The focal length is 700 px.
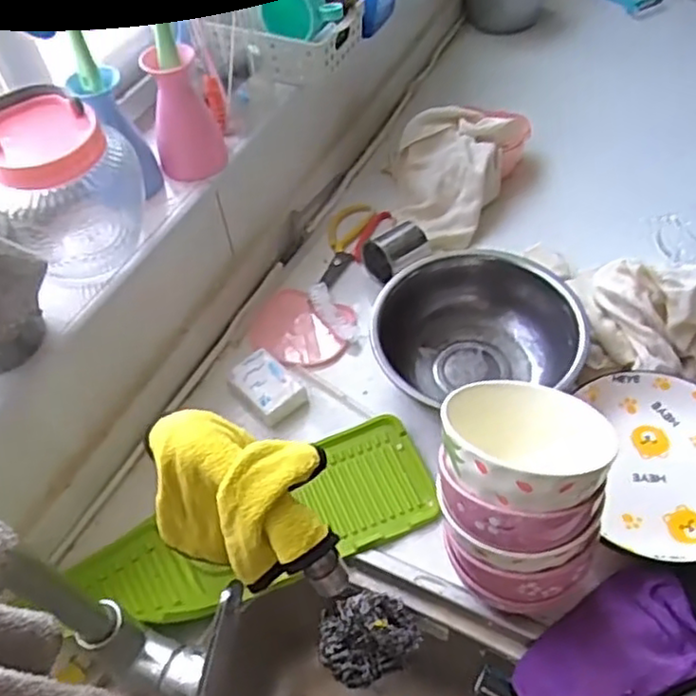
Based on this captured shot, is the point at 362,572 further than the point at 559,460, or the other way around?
the point at 362,572

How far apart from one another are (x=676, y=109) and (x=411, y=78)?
42.1 cm

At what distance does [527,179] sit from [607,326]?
0.973 ft

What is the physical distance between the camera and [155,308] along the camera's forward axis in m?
0.687

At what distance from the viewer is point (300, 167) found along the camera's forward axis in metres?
0.829

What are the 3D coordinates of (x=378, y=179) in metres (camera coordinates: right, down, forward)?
(0.041, -0.224, 0.927)

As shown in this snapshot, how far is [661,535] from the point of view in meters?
0.587

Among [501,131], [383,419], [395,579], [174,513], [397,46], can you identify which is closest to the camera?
[174,513]

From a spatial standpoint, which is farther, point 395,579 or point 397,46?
point 397,46

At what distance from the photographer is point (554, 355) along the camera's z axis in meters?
0.682

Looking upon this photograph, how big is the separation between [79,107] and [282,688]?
0.577 meters

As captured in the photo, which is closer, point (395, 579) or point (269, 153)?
point (395, 579)

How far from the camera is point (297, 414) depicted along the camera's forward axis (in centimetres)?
70.9

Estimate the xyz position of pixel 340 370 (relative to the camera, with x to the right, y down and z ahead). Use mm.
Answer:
(-8, 25, 772)

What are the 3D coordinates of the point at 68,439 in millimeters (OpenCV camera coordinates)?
(-248, 81, 619)

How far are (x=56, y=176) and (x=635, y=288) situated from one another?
1.762ft

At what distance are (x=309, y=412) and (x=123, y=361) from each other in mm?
190

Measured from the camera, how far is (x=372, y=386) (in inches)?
28.86

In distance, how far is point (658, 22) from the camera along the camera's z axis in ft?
3.654

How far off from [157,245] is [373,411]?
0.885 feet

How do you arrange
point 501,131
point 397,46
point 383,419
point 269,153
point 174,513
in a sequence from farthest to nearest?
point 397,46 → point 501,131 → point 269,153 → point 383,419 → point 174,513

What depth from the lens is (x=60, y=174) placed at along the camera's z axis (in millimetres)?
562

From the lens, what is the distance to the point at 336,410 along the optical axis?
714mm
